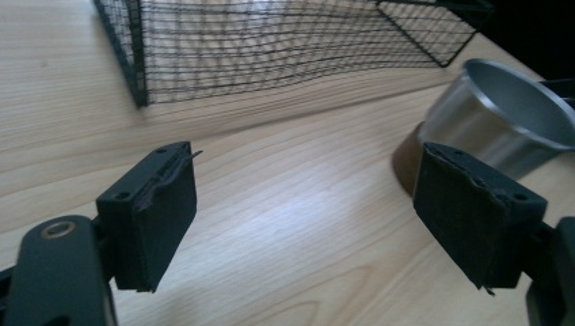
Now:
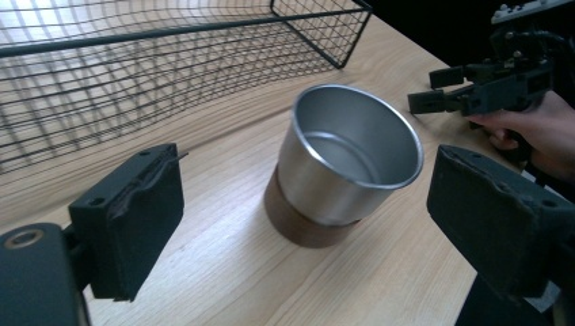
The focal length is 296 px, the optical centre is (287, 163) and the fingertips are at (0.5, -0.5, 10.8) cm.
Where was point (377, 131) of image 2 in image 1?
[526, 107]
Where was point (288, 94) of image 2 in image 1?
[400, 81]
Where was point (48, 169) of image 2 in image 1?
[217, 104]
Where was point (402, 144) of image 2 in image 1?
[553, 120]
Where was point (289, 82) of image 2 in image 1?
[399, 71]
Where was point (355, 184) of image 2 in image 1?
[525, 136]
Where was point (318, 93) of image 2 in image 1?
[478, 66]
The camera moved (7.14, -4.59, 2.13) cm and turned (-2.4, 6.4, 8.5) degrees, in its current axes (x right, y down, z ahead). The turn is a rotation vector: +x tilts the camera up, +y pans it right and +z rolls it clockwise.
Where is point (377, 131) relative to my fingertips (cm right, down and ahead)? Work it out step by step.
In image 1: (526, 107)
Lens distortion: small
With the camera's turn undone = (526, 107) rotated by (2.4, -6.4, -8.5) degrees = (467, 69)
Parallax in x = 467 − 377 = 90 px
Pixels from centre = 467 − 287 = 180 px
Depth = (focal length × move right − pixels from centre × move ahead) ÷ parallax = (296 × 7.14 − 180 × 2.13) ÷ 90 = (2113.44 − 383.4) ÷ 90 = 1730.04 ÷ 90 = 19.2 cm
Right of the camera = (x − centre x) × depth ÷ focal length = (377 − 287) × 19.2 ÷ 296 = 5.8 cm
Down from the camera = (y − centre y) × depth ÷ focal length = (131 − 163) × 19.2 ÷ 296 = -2.1 cm
Offset = (right, down, depth) − fingertips = (5.8, -2.1, 19.2) − (0.5, -0.5, 10.8) = (5.3, -1.6, 8.4) cm
Between the fingers? no
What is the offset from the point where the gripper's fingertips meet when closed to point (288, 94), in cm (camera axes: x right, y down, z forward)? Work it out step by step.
In image 1: (400, 81)
Lens distortion: small
With the camera's turn undone = (400, 81) rotated by (2.4, -6.4, -8.5) degrees = (351, 57)
Parallax in x = 351 − 288 = 63 px
Pixels from centre = 351 − 287 = 64 px
Depth = (focal length × move right − pixels from centre × move ahead) ÷ parallax = (296 × 7.14 − 64 × 2.13) ÷ 63 = (2113.44 − 136.32) ÷ 63 = 1977.12 ÷ 63 = 31.4 cm
Right of the camera = (x − centre x) × depth ÷ focal length = (288 − 287) × 31.4 ÷ 296 = 0.1 cm
Down from the camera = (y − centre y) × depth ÷ focal length = (94 − 163) × 31.4 ÷ 296 = -7.3 cm
Offset = (right, down, depth) − fingertips = (0.1, -7.3, 31.4) − (0.5, -0.5, 10.8) = (-0.4, -6.8, 20.6) cm
Between the fingers? no
